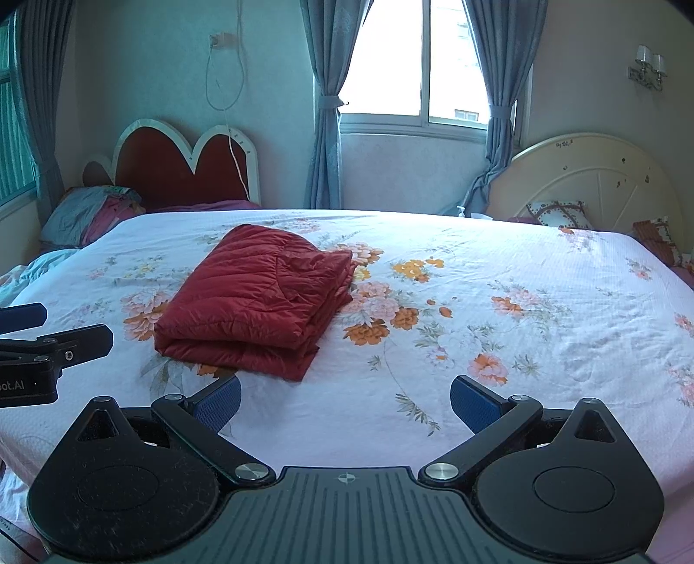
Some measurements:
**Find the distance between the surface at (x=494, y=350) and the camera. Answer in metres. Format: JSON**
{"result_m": 0.430}

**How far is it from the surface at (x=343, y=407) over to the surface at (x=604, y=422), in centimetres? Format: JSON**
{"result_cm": 31.1}

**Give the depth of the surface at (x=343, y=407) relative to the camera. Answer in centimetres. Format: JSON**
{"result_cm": 35.4}

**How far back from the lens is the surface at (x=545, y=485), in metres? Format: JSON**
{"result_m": 0.047}

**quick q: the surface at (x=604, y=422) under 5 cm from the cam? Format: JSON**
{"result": false}

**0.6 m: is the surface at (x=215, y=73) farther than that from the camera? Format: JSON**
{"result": true}

